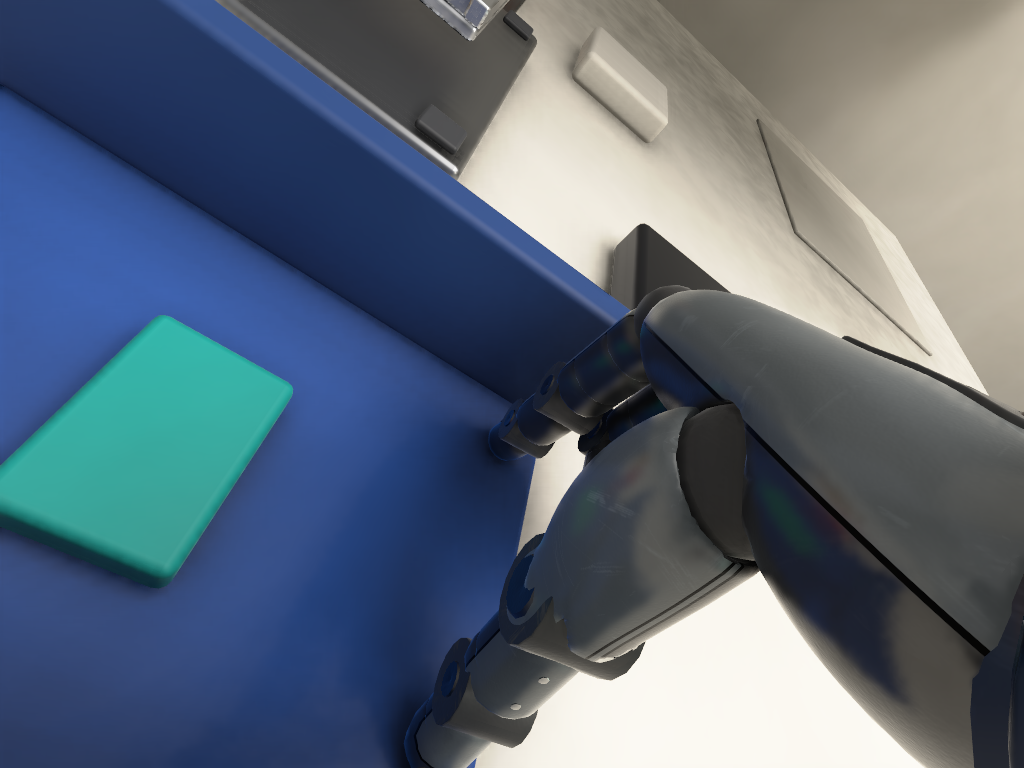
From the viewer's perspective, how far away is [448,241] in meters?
0.175

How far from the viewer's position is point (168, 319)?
0.146 m

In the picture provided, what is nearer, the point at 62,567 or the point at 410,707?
the point at 62,567

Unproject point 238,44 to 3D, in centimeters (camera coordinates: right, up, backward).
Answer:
(-7.3, 9.0, -14.7)

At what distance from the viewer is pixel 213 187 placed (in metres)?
0.177

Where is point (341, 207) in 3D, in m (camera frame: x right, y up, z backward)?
(-0.053, 0.055, -0.173)

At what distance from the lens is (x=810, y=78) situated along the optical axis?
48.01 inches

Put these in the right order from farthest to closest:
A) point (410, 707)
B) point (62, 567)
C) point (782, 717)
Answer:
point (782, 717), point (410, 707), point (62, 567)

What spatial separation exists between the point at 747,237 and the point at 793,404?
565 mm

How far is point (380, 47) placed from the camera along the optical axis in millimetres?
294

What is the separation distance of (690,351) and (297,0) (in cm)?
28.3

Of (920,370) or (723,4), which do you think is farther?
(723,4)

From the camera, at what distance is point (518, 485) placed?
0.204 metres

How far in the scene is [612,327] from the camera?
147 mm

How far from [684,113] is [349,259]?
654mm

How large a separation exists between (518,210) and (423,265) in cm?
16.4

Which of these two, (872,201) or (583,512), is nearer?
(583,512)

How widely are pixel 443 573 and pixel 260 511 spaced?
0.056 metres

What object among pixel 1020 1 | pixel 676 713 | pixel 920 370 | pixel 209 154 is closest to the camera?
pixel 920 370

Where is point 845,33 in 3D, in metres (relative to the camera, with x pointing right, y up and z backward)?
(0.696, 0.731, -1.153)

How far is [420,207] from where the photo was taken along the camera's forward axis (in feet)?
0.552

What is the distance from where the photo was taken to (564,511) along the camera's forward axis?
10.0 cm

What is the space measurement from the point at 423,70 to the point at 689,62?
76.8cm
